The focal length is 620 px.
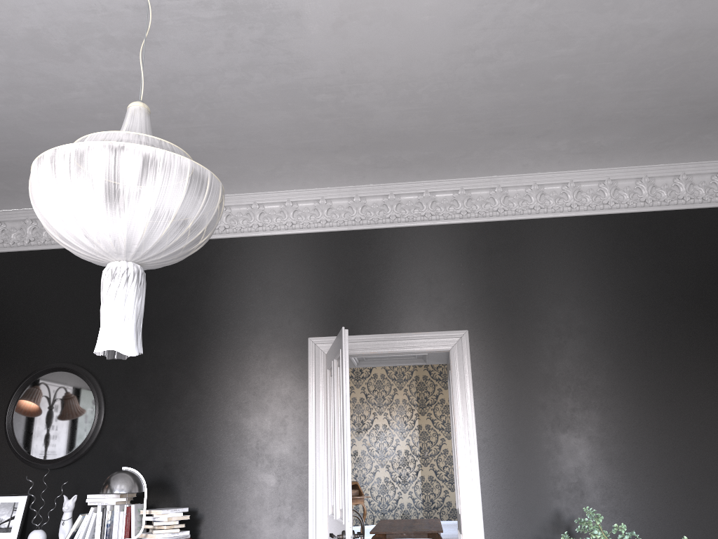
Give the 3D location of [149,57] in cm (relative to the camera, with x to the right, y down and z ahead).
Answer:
(-131, -141, 389)

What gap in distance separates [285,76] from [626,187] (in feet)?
10.6

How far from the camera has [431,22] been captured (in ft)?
12.0

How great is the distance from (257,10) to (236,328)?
2.89 m

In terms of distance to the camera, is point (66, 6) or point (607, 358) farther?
point (607, 358)

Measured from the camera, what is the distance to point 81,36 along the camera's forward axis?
12.1 feet

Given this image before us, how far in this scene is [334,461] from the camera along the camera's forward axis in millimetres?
4665

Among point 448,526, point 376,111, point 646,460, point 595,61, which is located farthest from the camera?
point 448,526

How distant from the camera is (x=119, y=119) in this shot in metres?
4.56

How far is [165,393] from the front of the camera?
5.48m

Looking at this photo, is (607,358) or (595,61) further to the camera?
(607,358)

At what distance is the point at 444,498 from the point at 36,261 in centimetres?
1023

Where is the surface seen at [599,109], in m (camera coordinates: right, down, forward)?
(1.77, -1.28, 4.59)

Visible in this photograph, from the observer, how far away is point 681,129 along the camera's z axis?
4.90 m

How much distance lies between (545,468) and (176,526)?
2.95 meters

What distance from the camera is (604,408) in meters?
5.06

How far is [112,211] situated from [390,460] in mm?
11907

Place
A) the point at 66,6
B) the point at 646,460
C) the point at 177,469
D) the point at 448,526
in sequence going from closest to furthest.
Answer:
1. the point at 66,6
2. the point at 646,460
3. the point at 177,469
4. the point at 448,526

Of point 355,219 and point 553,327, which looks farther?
point 355,219

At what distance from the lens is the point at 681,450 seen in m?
4.91

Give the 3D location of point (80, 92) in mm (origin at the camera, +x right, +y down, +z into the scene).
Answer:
(-1893, -1285, 4233)

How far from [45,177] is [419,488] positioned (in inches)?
492

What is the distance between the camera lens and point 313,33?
3.72 metres
